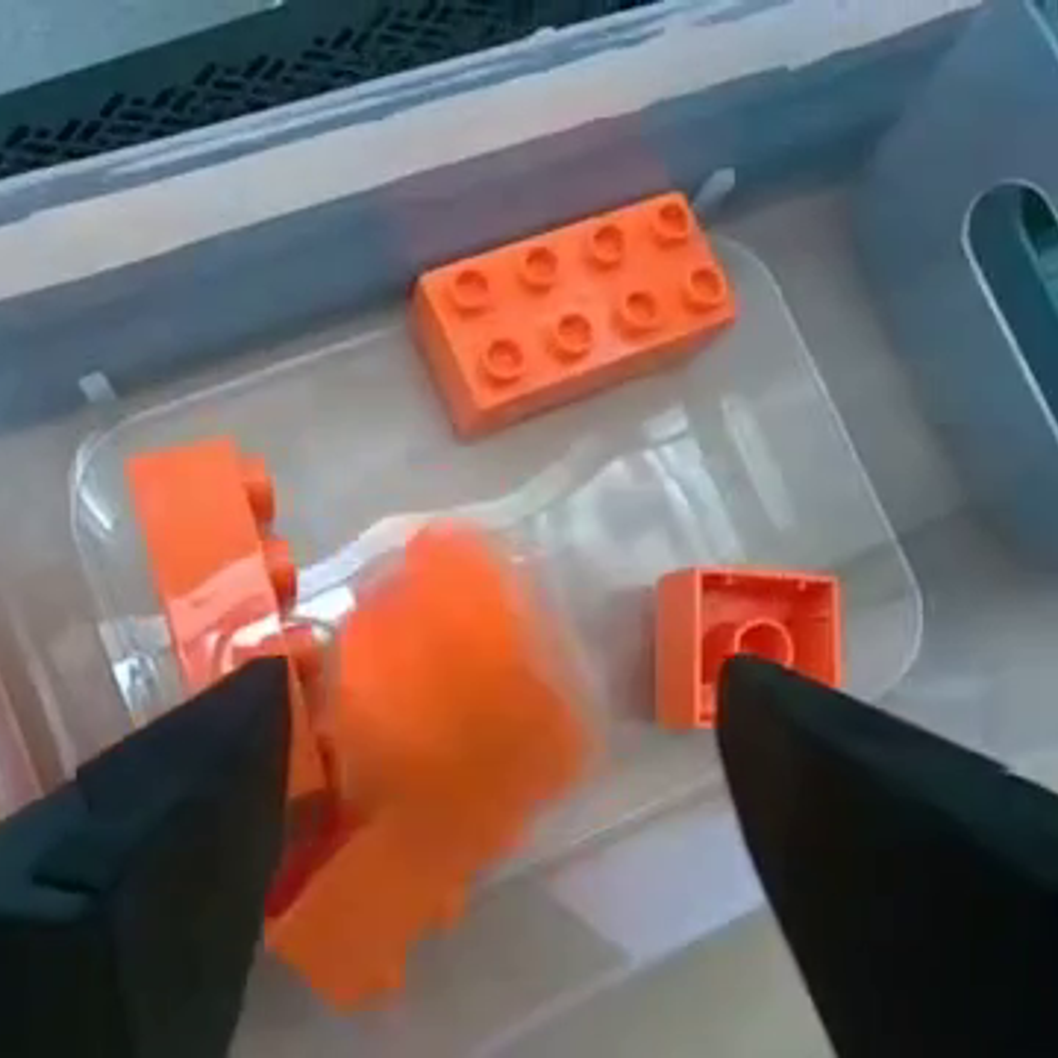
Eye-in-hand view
Measured across, the orange block at (571, 310) comes to 34 mm.
The longest measurement of the orange block at (571, 310) is around 67 mm.
The distance from the camera to the orange block at (571, 310) is 201 mm.
